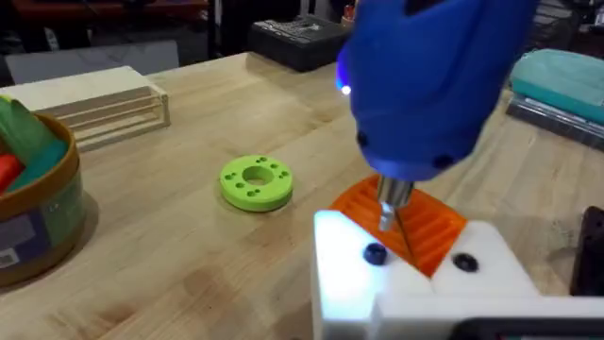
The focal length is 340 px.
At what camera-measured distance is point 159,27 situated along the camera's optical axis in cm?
159.7

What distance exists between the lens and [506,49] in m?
0.08

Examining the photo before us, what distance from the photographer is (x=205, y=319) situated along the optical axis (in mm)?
288

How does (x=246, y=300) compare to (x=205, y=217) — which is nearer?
(x=246, y=300)

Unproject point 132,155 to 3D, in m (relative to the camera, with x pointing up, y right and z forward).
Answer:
(0.023, -0.215, 0.444)

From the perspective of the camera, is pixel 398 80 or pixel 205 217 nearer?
pixel 398 80

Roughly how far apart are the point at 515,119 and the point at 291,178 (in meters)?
0.55

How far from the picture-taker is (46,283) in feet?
0.96

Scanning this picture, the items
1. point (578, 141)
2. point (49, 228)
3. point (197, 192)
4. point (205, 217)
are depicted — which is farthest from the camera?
point (578, 141)

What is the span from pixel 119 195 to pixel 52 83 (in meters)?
0.21

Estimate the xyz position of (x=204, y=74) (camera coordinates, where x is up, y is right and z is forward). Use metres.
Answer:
(0.194, -0.185, 0.670)

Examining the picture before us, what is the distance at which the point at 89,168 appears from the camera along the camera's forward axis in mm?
413

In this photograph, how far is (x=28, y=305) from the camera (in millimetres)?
276

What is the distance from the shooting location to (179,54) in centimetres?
297.1

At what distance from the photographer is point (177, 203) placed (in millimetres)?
388

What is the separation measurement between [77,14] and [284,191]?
4.075 ft

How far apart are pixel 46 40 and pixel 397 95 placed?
2.83 metres
